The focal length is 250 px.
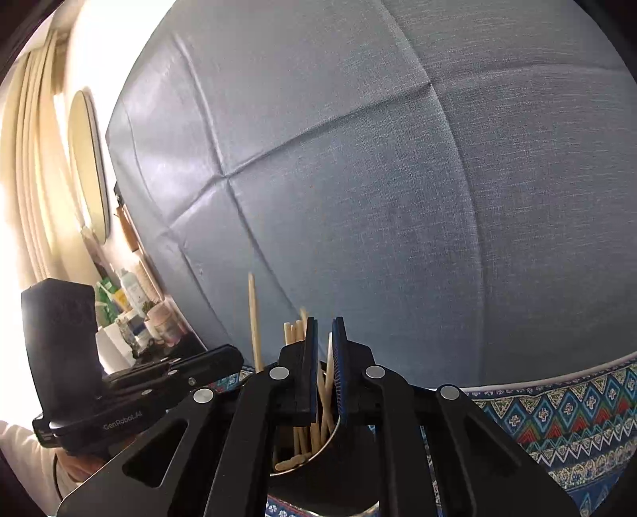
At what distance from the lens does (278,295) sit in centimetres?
28.6

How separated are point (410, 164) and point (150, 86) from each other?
0.38 m

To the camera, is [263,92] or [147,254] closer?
[263,92]

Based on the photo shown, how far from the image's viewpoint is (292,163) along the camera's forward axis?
193 mm

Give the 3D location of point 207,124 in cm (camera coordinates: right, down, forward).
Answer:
(-11.9, -15.2, 21.3)

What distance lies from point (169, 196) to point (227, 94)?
19.1cm

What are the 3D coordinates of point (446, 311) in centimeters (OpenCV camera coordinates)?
(11.4, 4.1, 19.3)

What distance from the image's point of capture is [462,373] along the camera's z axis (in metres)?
0.22

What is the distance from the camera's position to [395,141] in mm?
148

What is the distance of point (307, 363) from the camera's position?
0.280 feet

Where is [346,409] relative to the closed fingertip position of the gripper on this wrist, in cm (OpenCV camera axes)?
(0.8, 0.9, -6.3)

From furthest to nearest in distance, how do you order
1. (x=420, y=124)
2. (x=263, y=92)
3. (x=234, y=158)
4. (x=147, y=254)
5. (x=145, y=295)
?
(x=145, y=295), (x=147, y=254), (x=234, y=158), (x=263, y=92), (x=420, y=124)

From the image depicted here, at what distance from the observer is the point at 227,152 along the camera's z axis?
218 millimetres

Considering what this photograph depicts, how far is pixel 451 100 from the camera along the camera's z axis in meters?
0.12

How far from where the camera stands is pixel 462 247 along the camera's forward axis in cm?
16.1

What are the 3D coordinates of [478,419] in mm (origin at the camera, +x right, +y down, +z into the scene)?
(47, 45, 49)

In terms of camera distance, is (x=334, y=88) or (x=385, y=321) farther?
(x=385, y=321)

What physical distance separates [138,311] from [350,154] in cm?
73.0

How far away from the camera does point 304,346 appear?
0.315ft

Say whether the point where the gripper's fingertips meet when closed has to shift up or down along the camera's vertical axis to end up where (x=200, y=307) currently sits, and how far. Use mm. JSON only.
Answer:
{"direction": "down", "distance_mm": 46}

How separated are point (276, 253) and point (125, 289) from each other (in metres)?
0.61

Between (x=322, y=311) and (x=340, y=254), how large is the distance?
79mm

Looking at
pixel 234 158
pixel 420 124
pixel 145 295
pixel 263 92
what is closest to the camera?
pixel 420 124

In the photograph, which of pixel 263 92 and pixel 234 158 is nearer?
pixel 263 92

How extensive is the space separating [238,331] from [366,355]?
0.35 m

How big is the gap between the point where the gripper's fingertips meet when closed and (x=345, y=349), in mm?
37

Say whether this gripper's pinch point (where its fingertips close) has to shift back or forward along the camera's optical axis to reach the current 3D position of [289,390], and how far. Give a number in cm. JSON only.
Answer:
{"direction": "back", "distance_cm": 5.4}
